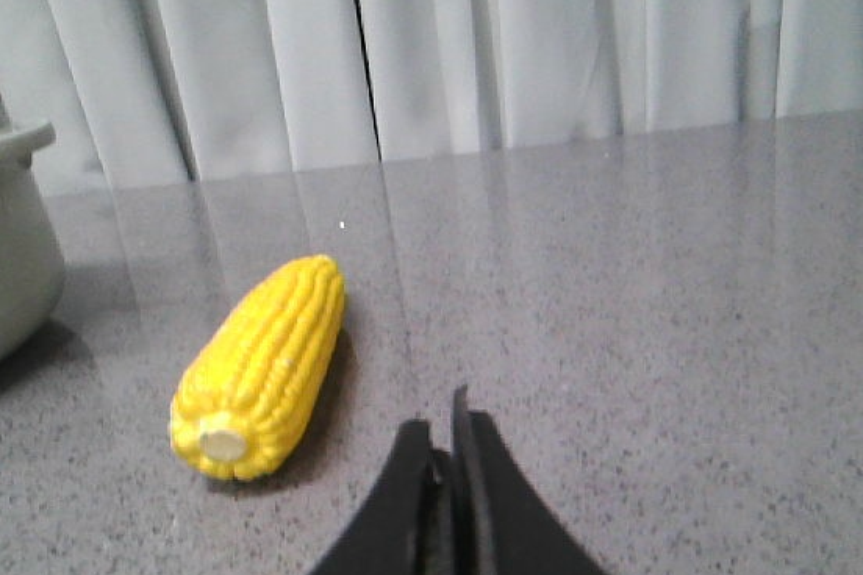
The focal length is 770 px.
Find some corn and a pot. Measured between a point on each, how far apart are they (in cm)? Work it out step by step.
Corn: pixel (241, 408), depth ≈ 27.9 cm
Pot: pixel (2, 267), depth ≈ 39.2 cm
Offset in the image plane ≈ 15.6 cm
Depth offset = 39.2 - 27.9 = 11.3 cm
Straight-line distance = sqrt(offset in the image plane^2 + depth offset^2) = sqrt(15.6^2 + 11.3^2) = 19.3 cm
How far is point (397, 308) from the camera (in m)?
0.44
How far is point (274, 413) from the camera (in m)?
0.28
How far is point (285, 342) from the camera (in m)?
0.31
